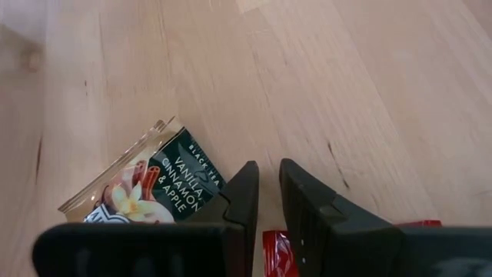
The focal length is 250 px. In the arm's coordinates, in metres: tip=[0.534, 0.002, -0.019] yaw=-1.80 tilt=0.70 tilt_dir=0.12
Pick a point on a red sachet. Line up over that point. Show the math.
Red sachet: pixel (278, 254)
Spot straight below the gripper: (269, 180)
Offset right in the picture ~ 0.004 m
Offset up in the picture ~ -0.028 m
Picture right, in the arm's axes = (cos(yaw), sin(yaw)) = (cos(-1.80), sin(-1.80)) = (-0.227, -0.974)
Picture up, in the arm's axes = (-sin(yaw), cos(yaw)) = (0.974, -0.227)
Move = offset right * picture right + offset up * picture up = 0.004 * (-0.227, -0.974) + (-0.028) * (0.974, -0.227) = (-0.028, 0.002) m
New position = tip + move = (0.534, 0.002) + (-0.028, 0.002) = (0.506, 0.004) m
Length of the move = sqrt((-0.028)**2 + 0.002**2) = 0.028 m
Already lined up (within 0.02 m)? 0.028 >= 0.02, so no
